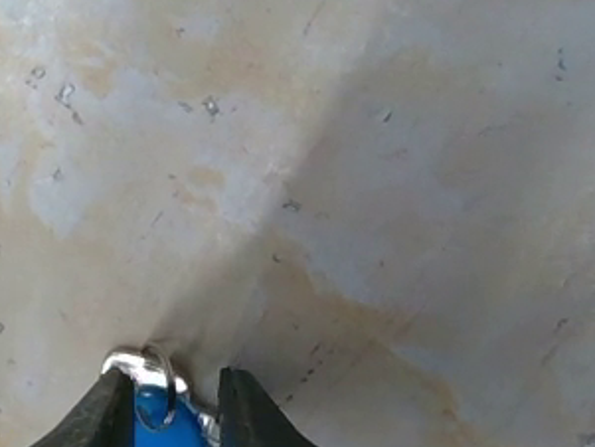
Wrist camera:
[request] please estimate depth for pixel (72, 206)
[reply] 5.8 in.
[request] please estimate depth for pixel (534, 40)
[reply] 4.8 in.
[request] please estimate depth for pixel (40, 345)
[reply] 6.3 in.
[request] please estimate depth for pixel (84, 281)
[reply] 6.0 in.
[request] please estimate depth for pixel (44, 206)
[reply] 5.9 in.
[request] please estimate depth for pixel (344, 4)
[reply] 4.9 in.
